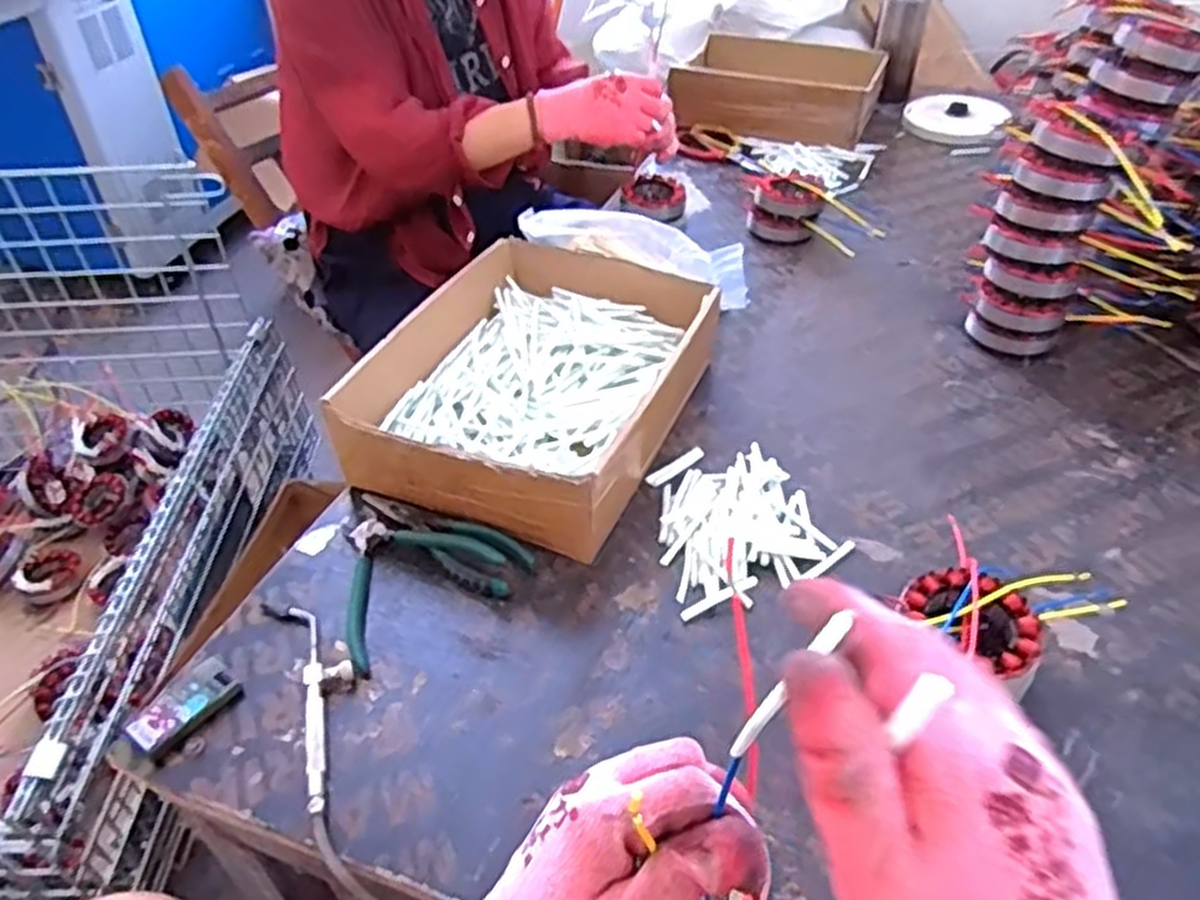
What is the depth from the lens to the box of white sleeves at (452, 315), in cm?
76.9
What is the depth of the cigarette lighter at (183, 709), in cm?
55.5
